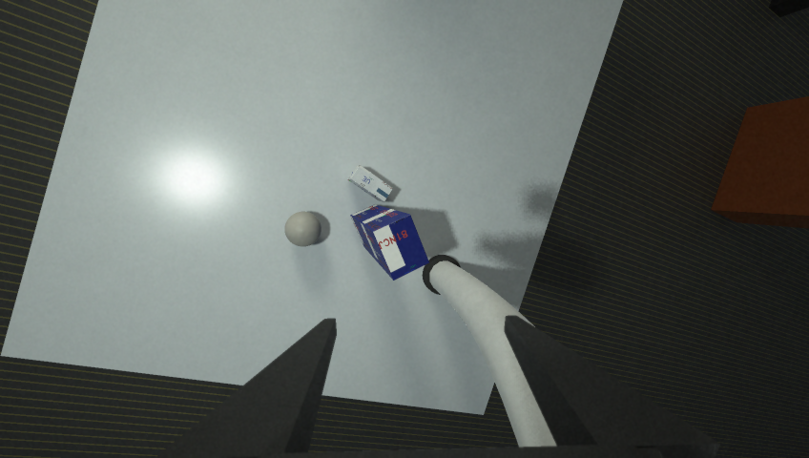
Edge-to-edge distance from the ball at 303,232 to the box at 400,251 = 2.4 in
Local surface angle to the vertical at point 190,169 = 90°
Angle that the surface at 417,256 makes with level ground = 0°
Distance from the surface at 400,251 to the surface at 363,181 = 8.7 in
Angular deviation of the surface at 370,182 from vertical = 90°
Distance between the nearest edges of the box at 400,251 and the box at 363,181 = 0.4 in
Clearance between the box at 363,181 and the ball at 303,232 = 3.8 in
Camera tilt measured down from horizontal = 72°
